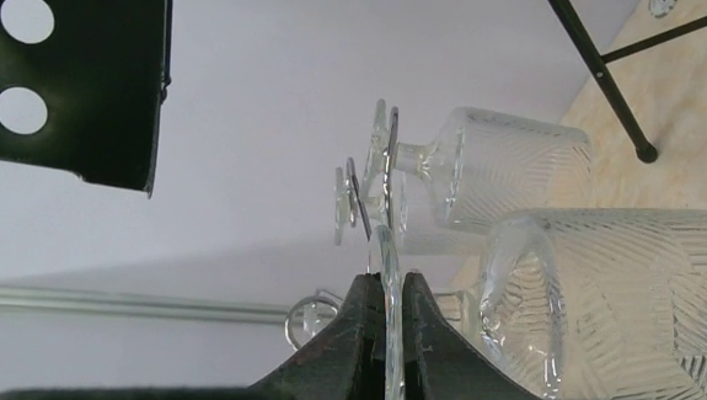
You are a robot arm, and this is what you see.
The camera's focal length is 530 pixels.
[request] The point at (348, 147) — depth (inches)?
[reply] About 29.5 inches
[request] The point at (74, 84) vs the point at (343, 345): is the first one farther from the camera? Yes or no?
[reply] Yes
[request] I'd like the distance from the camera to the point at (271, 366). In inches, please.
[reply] About 39.6 inches
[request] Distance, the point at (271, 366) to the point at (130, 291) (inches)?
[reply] About 11.3 inches
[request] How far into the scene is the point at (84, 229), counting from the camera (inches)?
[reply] About 34.1 inches
